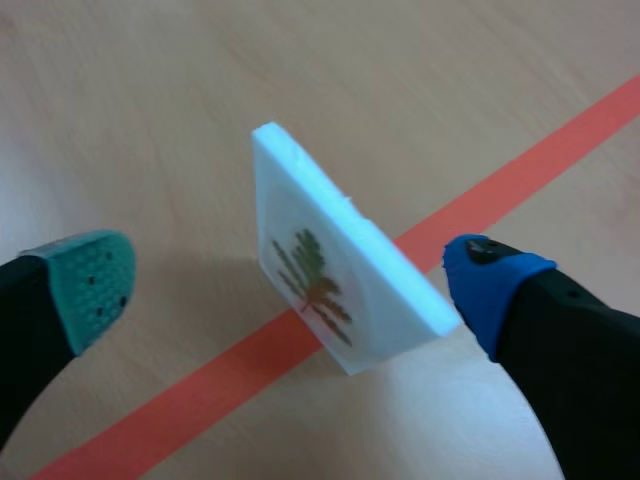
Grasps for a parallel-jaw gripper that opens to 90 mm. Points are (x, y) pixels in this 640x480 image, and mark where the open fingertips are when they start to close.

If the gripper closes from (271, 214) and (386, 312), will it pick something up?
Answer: No

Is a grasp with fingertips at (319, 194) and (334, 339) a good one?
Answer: No

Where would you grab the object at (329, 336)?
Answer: [[262, 306], [383, 222]]

